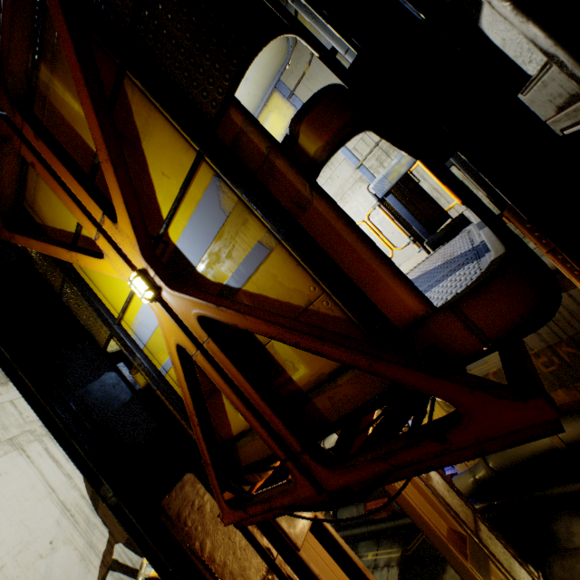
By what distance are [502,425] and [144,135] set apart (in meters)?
2.22

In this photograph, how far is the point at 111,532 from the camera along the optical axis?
621cm

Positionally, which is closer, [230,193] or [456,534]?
[230,193]

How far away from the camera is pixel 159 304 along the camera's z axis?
1.83 m

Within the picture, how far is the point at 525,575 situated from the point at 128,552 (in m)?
7.58

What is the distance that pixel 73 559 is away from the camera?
211 inches

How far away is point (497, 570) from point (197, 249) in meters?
6.48

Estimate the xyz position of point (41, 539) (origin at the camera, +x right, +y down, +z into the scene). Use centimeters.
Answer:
(-444, 446, 518)

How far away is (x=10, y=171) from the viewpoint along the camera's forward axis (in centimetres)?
223

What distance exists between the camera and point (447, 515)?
14.9 feet

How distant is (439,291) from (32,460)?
826cm

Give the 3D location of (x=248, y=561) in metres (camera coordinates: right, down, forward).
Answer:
(-0.38, 2.52, 2.70)

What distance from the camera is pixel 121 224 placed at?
1747 mm

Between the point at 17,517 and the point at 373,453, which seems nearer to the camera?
the point at 373,453

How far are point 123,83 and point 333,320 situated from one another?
173cm

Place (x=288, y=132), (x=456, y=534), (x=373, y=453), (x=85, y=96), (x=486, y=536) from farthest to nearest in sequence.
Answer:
(x=486, y=536), (x=456, y=534), (x=85, y=96), (x=373, y=453), (x=288, y=132)

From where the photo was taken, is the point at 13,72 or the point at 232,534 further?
the point at 232,534

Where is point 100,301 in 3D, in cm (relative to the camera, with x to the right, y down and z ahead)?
(-158, 9, 241)

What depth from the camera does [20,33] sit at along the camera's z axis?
1690 mm

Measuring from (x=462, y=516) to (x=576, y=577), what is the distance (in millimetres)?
5491

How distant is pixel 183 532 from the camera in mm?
2539

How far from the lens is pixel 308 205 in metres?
1.34

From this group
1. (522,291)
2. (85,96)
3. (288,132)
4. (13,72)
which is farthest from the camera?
(13,72)
